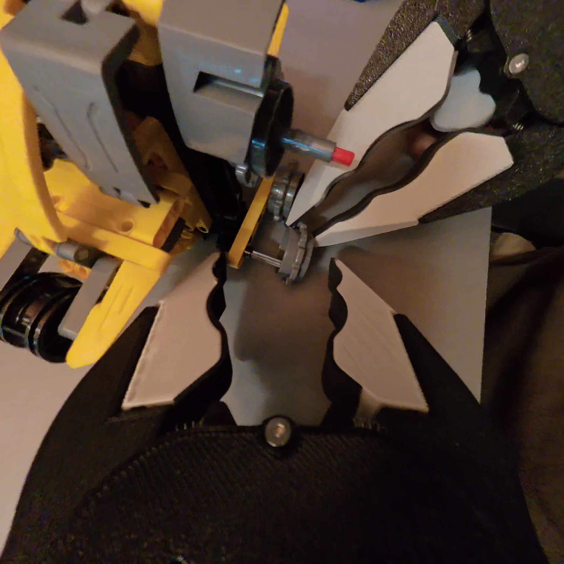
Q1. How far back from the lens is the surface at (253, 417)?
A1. Approximately 0.138 m.

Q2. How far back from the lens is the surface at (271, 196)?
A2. Approximately 0.143 m.

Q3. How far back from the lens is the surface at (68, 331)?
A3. Approximately 0.081 m.

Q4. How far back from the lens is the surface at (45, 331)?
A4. Approximately 0.083 m.

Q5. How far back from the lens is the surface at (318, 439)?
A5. Approximately 0.051 m.

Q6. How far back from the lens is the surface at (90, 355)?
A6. Approximately 0.080 m.

